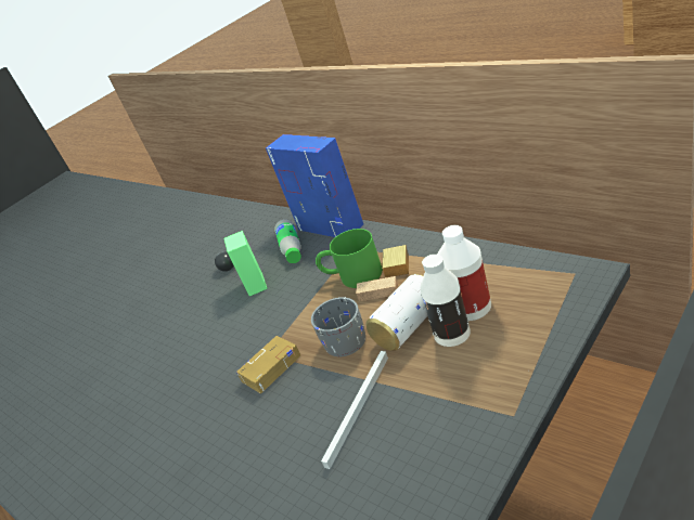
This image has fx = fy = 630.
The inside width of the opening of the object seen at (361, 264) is 7.8 centimetres.
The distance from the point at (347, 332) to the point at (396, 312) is 8.4 centimetres.
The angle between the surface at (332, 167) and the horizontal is 90°.
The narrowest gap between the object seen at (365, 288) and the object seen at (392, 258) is 2.5 centimetres.
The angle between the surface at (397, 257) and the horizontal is 0°.
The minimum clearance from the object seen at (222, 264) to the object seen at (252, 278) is 5.6 centimetres.
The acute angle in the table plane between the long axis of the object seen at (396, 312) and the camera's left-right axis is 49°.
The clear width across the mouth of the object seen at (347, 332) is 7.4 centimetres.
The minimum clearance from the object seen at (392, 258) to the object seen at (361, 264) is 0.6 centimetres.
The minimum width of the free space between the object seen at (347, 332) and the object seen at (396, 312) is 1.1 centimetres.
